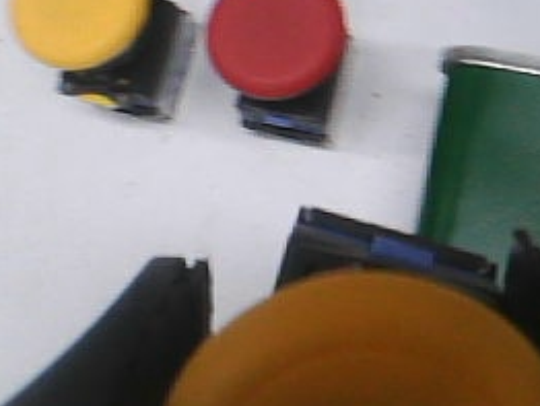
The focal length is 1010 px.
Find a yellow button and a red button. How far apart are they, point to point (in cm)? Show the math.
Yellow button: pixel (81, 3), depth ~ 28.1 cm
Red button: pixel (279, 19), depth ~ 27.5 cm
Offset across the image ~ 5.6 cm
Depth offset = 28.1 - 27.5 = 0.6 cm
Distance = sqrt(offset across the image**2 + depth offset**2) = sqrt(5.6**2 + 0.6**2) = 5.6 cm
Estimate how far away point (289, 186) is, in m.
0.34
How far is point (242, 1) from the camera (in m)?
0.28
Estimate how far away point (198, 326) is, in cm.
11.8
